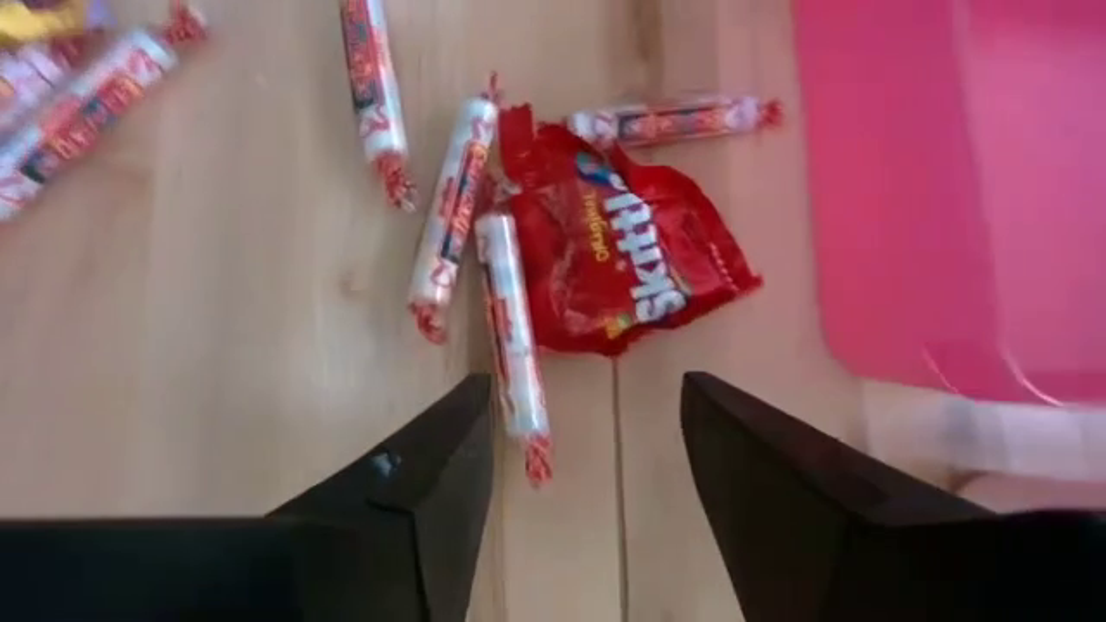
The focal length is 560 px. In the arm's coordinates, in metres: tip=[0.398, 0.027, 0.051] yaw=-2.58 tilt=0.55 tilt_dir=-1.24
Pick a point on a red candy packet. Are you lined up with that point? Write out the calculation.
Red candy packet: pixel (635, 265)
Spot straight below the gripper: (557, 405)
Offset right in the image ≈ 0.019 m
Offset up in the image ≈ 0.039 m
Image right, in the arm's axes = (cos(yaw), sin(yaw)) = (cos(-2.58), sin(-2.58)) = (-0.846, -0.533)
Image up, in the arm's axes = (-sin(yaw), cos(yaw)) = (0.533, -0.846)
Move = offset right × image right + offset up × image up = 0.019 × (-0.846, -0.533) + 0.039 × (0.533, -0.846) = (0.005, -0.043) m
New position = tip + move = (0.398, 0.027) + (0.005, -0.043) = (0.403, -0.016) m
Distance to move = √(0.005² + (-0.043)²) = 0.043 m
Lined up (within 0.02 m)? 0.043 ≥ 0.02, so no
